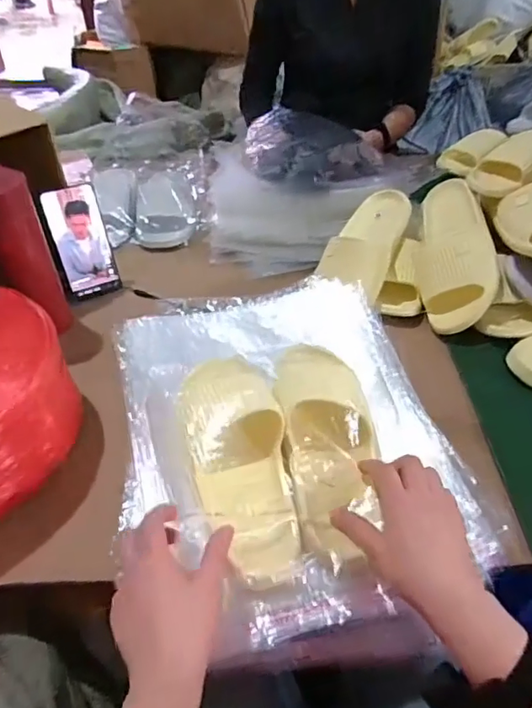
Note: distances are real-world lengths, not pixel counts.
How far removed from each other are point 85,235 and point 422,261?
491 millimetres

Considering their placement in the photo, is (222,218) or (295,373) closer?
(295,373)

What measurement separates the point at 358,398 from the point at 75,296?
1.469 feet

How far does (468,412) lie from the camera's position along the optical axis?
0.649 meters

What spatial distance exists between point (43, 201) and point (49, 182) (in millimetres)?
27

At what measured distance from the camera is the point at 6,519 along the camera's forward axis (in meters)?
0.546

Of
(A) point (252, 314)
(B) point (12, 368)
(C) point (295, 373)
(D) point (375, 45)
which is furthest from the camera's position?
(D) point (375, 45)

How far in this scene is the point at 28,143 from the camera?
2.224ft

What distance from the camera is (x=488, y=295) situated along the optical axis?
2.279 feet

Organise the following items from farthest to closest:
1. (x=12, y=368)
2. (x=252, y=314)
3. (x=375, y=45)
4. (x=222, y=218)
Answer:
1. (x=375, y=45)
2. (x=222, y=218)
3. (x=252, y=314)
4. (x=12, y=368)

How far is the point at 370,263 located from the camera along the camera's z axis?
741 mm

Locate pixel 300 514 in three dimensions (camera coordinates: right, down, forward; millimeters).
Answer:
(33, 154, 497)

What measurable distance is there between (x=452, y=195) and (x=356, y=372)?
0.376 metres

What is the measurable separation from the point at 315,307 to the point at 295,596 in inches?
14.37

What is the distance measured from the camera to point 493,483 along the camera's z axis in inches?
22.72

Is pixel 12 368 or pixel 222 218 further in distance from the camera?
pixel 222 218

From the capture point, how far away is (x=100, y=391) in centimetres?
62.4

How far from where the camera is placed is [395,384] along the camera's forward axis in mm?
599

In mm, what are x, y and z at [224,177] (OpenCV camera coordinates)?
(-69, -295, 859)

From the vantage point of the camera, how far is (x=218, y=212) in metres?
0.881

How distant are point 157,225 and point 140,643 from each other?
2.225ft

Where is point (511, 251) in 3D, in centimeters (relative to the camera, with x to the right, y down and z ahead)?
(33.6, -14.0, 70.6)

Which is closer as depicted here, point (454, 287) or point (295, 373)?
point (295, 373)
